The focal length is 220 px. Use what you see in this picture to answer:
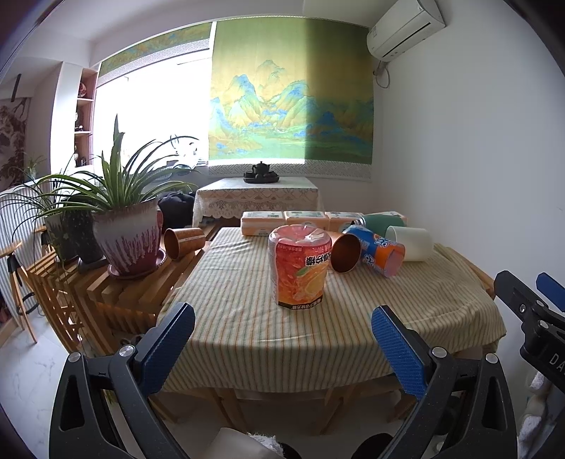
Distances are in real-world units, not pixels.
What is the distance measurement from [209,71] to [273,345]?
7.034 ft

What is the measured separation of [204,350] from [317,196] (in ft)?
3.533

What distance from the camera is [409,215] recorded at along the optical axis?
136.8 cm

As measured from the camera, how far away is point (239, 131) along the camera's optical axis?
1658mm

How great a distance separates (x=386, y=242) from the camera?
1.172 ft

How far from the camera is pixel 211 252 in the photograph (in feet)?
1.463

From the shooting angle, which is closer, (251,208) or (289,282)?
(289,282)

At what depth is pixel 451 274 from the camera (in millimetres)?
348

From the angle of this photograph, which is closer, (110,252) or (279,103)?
(110,252)

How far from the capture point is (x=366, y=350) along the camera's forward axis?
229mm

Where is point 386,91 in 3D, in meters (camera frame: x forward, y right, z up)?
(1.434, 0.905, 1.320)

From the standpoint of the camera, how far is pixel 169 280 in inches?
15.27

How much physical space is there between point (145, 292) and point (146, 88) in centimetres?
287.6

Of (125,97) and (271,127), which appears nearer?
(271,127)

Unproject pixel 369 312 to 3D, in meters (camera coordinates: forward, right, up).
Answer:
(0.278, 0.121, -0.101)

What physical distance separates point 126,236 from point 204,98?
1928mm

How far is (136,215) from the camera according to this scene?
0.324 metres
